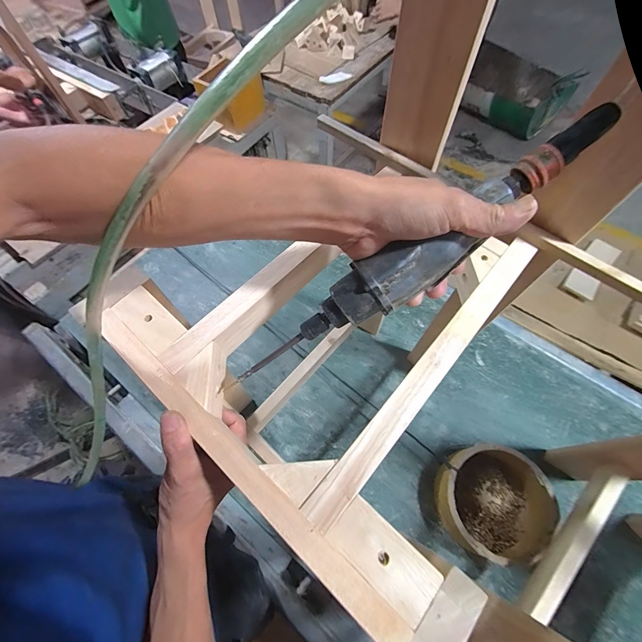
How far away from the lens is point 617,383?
2.808 ft

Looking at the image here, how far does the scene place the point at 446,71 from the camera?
34.4 cm

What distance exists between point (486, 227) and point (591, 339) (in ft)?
5.384

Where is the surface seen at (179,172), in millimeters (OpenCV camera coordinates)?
(-95, -99, 218)

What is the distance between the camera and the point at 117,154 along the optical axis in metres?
0.208

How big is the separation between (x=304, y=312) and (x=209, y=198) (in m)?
0.760

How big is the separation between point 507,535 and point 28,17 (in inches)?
109.87

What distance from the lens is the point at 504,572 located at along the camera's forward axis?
67.5cm

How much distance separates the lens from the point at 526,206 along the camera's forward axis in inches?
9.10

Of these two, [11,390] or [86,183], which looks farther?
[11,390]

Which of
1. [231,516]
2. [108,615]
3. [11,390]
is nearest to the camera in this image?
[108,615]

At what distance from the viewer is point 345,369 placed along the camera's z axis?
88.7 cm

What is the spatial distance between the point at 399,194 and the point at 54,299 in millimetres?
1190

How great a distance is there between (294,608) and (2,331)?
1.975 m

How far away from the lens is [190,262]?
109.8 centimetres

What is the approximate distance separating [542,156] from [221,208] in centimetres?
24.4

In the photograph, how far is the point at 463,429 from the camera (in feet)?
2.657

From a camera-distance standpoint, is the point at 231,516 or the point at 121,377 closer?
the point at 231,516

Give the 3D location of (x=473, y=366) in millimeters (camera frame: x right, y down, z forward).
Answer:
(415, 124, 882)

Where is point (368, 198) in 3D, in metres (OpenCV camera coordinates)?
(0.035, -0.089, 0.236)

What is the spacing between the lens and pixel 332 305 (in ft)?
0.952

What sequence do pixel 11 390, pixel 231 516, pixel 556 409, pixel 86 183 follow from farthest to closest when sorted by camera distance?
pixel 11 390 → pixel 556 409 → pixel 231 516 → pixel 86 183

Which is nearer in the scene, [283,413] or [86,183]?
[86,183]
